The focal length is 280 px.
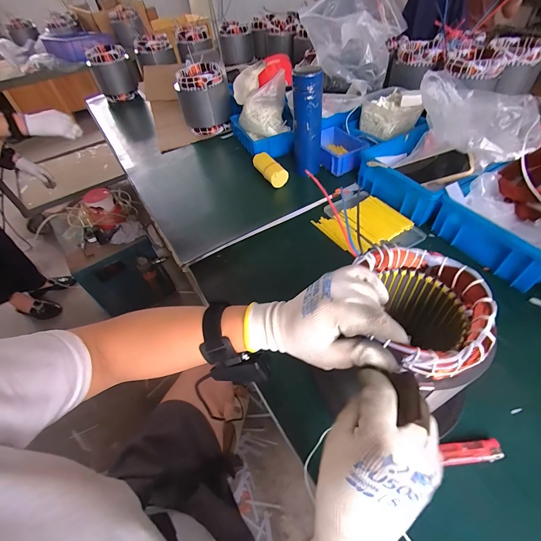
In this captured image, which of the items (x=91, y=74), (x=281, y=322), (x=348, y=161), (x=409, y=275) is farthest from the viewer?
(x=91, y=74)

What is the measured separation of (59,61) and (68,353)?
1781 mm

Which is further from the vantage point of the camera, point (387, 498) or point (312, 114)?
point (312, 114)

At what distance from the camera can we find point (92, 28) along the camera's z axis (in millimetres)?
1473

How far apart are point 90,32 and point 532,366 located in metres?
2.219

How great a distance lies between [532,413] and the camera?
358mm

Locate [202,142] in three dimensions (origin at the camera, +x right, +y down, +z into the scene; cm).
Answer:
(-21.7, -41.0, 91.3)

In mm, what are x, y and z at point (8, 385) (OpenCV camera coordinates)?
(-208, 91, 226)

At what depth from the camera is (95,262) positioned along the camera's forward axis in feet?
3.724

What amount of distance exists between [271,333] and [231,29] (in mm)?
1571

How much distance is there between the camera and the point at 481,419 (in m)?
0.354

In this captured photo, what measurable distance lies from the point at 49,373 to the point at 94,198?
45.87 inches

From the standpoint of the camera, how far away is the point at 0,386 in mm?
221

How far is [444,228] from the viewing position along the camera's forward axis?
540 mm

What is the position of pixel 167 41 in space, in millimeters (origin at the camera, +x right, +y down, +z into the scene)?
(-423, -942, 1174)

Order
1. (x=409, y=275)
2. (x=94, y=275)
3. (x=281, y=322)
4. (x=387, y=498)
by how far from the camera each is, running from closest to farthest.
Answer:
(x=387, y=498), (x=281, y=322), (x=409, y=275), (x=94, y=275)

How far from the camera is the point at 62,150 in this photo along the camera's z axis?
2.197 metres

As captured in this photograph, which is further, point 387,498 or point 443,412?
point 443,412

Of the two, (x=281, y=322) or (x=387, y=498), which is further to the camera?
(x=281, y=322)

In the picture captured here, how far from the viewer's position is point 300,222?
24.70 inches

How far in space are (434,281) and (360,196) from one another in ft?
1.273

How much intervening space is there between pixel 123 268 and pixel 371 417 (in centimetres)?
118.9

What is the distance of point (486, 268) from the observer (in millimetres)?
507
